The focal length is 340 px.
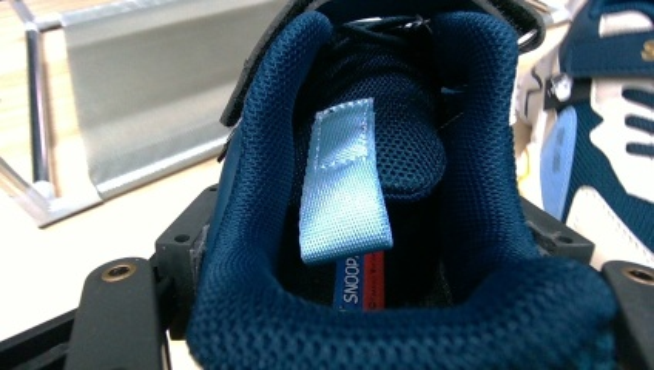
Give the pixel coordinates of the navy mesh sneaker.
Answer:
(463,154)

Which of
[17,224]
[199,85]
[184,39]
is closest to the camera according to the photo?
[17,224]

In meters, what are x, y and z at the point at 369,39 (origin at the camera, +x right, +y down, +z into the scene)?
(0.012, -0.039, 0.088)

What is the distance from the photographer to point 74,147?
9.01 inches

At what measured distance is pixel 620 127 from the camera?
158mm

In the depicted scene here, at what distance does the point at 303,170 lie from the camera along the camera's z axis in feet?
0.273

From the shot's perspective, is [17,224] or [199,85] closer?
[17,224]

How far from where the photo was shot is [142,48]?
0.305 meters

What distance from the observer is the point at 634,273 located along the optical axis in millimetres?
69

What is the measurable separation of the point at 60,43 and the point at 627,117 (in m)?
0.435

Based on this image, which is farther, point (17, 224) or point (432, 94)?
point (17, 224)

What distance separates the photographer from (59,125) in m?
0.243

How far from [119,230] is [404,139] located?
0.599 ft

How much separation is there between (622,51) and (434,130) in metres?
0.149

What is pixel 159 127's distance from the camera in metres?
0.237

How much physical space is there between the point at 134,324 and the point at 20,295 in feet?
0.559

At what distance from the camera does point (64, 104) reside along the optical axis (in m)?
0.259

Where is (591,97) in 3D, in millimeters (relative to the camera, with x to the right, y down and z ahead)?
(137, -45, 171)
